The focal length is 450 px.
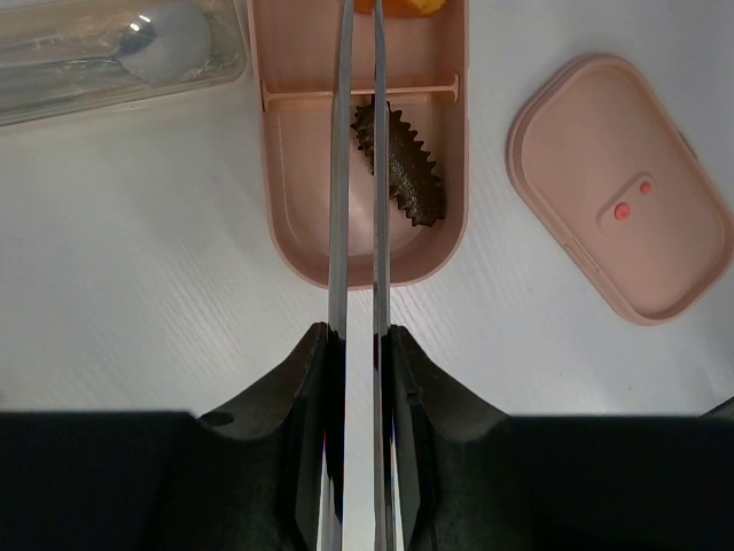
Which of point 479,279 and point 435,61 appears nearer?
point 435,61

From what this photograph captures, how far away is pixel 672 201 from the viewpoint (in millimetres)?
294

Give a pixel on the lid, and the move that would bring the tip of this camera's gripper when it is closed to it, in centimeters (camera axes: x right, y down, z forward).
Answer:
(625, 189), offset (16.8, -7.7, 13.7)

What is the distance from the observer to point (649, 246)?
29.9 centimetres

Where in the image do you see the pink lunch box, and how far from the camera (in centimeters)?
(304, 230), 25.4 centimeters

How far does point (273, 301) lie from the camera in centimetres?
26.8

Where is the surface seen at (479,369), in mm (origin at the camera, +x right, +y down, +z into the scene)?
(75, 60, 303)

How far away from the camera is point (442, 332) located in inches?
11.47

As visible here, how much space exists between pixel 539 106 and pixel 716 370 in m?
0.250

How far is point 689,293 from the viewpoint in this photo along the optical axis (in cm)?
31.3

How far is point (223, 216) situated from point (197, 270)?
35mm

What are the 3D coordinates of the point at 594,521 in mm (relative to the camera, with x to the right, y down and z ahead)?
(15, 16, 30)

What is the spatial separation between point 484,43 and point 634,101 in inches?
4.07

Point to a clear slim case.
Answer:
(116,52)

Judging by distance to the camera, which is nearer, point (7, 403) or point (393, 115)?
point (393, 115)

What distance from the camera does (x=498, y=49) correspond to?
25.5 centimetres

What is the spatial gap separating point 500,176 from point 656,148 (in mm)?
106

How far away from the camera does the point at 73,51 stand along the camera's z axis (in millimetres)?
211

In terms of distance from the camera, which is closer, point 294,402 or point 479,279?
point 294,402

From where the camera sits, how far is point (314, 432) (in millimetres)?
84
